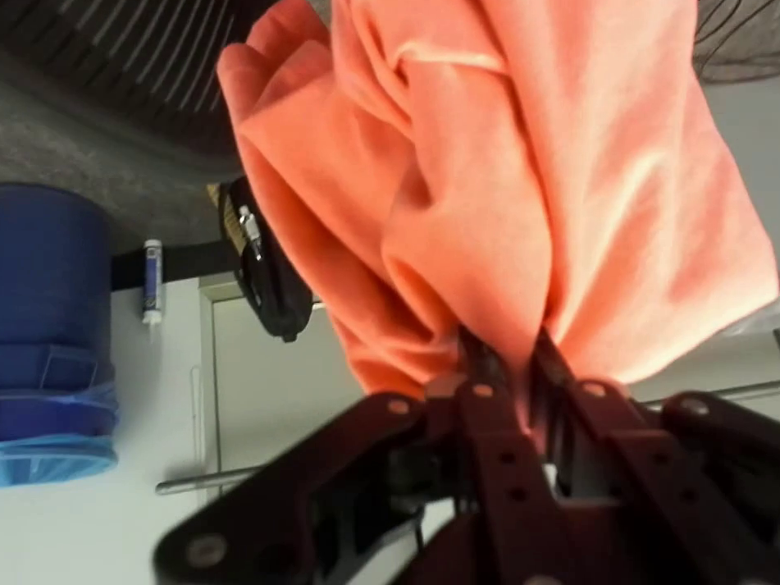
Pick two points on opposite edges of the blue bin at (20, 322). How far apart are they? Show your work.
True size ≈ 99.9 cm
Edge pixels: (1, 184), (1, 486)
Size in the image = 486 - 184 = 302 px
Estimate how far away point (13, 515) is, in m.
2.007
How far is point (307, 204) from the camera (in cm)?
18.0
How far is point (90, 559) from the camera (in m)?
1.972
